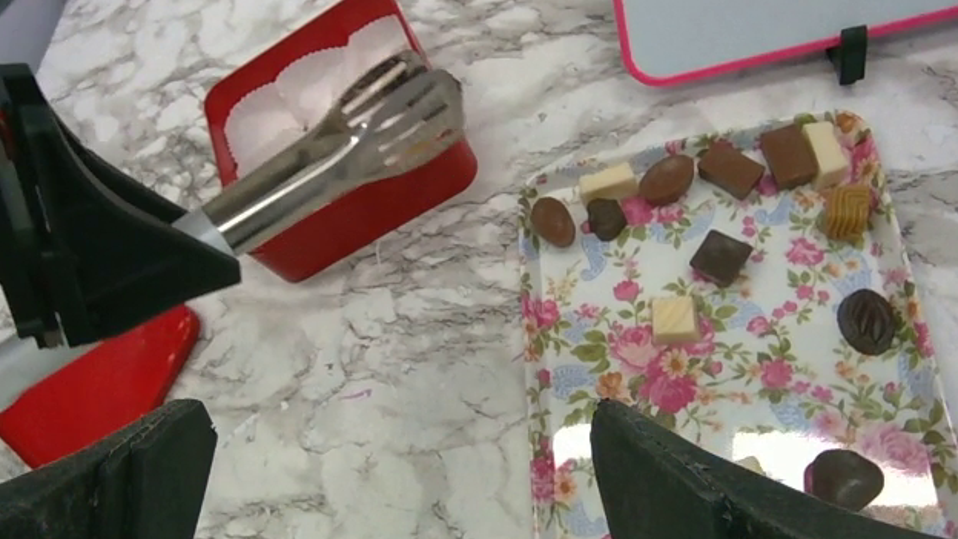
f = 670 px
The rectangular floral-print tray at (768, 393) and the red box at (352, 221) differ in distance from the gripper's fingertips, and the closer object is the rectangular floral-print tray.
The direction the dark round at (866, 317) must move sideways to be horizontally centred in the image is left.
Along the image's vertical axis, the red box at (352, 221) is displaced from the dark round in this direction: up.
